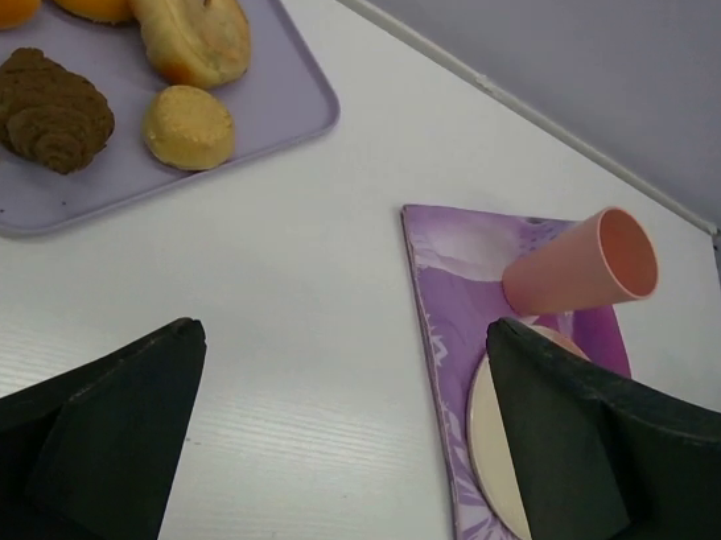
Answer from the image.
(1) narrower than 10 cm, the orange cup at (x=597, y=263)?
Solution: Yep
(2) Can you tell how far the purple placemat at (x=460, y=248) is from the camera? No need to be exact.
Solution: Approximately 51 cm
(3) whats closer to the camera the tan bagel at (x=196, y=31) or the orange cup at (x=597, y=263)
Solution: The tan bagel
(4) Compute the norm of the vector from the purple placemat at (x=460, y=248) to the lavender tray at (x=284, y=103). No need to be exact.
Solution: Approximately 22 cm
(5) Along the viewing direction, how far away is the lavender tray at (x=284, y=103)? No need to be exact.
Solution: Approximately 46 cm
